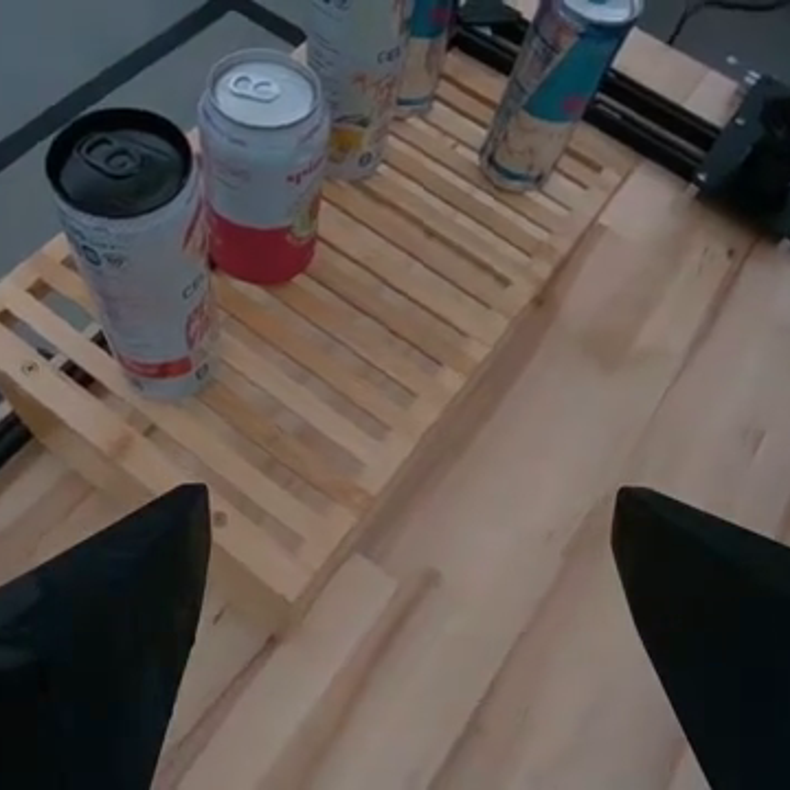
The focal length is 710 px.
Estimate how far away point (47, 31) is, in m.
1.939
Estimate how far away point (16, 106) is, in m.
1.801
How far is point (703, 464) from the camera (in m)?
0.609
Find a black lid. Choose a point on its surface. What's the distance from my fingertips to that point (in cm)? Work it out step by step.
Where the fingertips would meet: at (423, 526), depth ≈ 11.0 cm
Black lid: at (121, 152), depth ≈ 27.2 cm
Ahead = object depth - fingertip depth = 27.2 - 11.0 = 16.2 cm
Right of the fingertips ≈ -10.1 cm
Down from the fingertips ≈ -11.5 cm
Total distance = sqrt(ahead^2 + right^2 + down^2) = sqrt(16.2^2 + (-10.1)^2 + (-11.5)^2) = 22.3 cm
